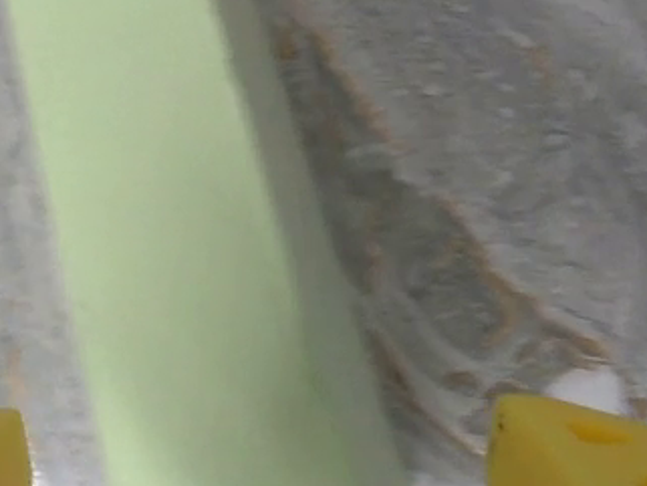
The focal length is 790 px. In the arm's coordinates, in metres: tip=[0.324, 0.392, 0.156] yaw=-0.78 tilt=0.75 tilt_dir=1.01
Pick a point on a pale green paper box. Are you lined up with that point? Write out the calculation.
Pale green paper box: pixel (256, 480)
Spot straight below the gripper: (301, 420)
Gap right in the image ≈ -0.007 m
Gap up in the image ≈ -0.010 m
Image right, in the arm's axes = (cos(yaw), sin(yaw)) = (cos(-0.78), sin(-0.78)) = (0.711, -0.703)
Image up, in the arm's axes = (-sin(yaw), cos(yaw)) = (0.703, 0.711)
Move = gap right × image right + gap up × image up = -0.007 × (0.711, -0.703) + (-0.010) × (0.703, 0.711) = (-0.012, -0.002) m
Goal = tip + move = (0.324, 0.392) + (-0.012, -0.002) = (0.312, 0.390) m
Length of the move = √((-0.012)² + (-0.002)²) = 0.012 m
Lined up (within 0.02 m)? 0.012 < 0.02, so yes
